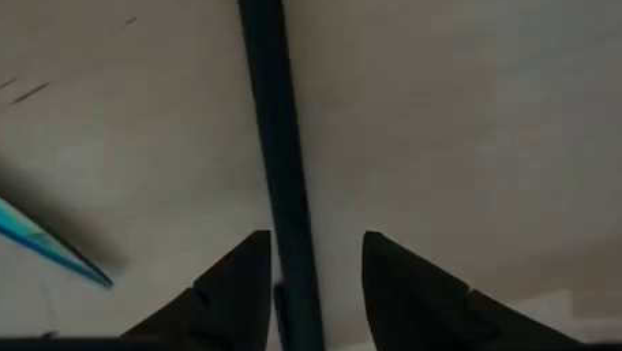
the spot at 521,34 vs the spot at 292,303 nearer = spot at 521,34
depth reading for the spot at 107,142 (centimetres) = 11
the spot at 116,279 camera distance (centimetres) = 13
closer: the spot at 497,342 or the spot at 504,256 = spot at 497,342
depth reading for the spot at 119,243 (centimetres) = 13
the spot at 107,142–the spot at 116,279 distance (centimetres) = 4
